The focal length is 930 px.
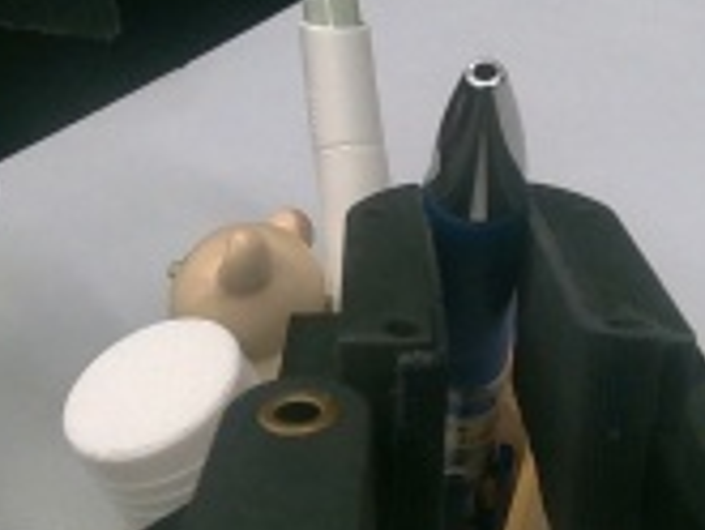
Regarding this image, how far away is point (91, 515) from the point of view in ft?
0.863

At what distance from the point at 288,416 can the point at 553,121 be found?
30.0 centimetres

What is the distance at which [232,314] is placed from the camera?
15.1cm

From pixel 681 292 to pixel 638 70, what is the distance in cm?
13.5

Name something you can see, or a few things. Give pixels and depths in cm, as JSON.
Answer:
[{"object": "blue pen", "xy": [480, 224], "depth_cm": 9.5}]

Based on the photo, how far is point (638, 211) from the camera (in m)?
0.294

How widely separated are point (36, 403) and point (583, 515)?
263mm

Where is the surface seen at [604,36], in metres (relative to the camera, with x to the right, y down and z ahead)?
(0.109, -0.099, 0.393)

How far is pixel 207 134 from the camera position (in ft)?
1.415

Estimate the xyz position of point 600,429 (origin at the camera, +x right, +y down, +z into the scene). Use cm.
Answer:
(2.0, 1.3, 7.5)

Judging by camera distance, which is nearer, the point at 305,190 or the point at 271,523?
the point at 271,523

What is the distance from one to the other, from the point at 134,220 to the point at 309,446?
1.097 ft

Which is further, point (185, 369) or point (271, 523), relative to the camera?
point (185, 369)

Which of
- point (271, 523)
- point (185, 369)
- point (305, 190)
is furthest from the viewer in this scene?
point (305, 190)

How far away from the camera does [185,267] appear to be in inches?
6.25

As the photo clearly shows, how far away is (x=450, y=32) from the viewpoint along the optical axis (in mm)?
445

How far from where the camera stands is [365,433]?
0.067 meters

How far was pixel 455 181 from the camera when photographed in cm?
9.5
